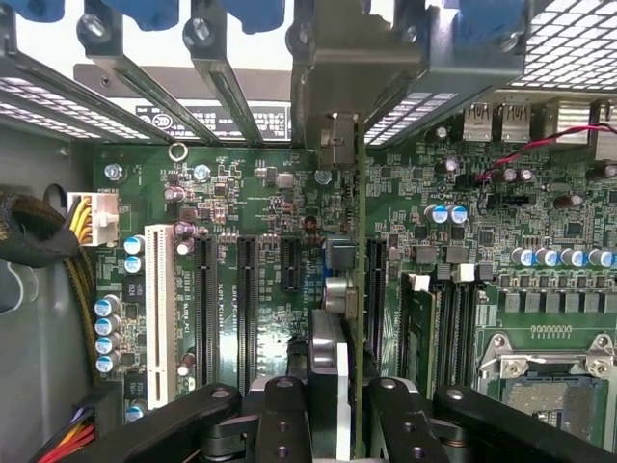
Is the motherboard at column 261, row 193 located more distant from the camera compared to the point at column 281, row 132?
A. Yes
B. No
A.
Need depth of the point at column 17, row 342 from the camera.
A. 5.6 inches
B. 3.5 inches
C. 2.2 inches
A.
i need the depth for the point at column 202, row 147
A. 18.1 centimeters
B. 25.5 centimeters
A.
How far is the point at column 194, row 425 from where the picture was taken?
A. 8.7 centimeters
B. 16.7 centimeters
A.
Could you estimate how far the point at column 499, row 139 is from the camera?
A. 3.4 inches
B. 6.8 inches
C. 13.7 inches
B.
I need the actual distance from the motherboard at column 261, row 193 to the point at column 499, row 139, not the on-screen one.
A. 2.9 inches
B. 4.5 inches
B.
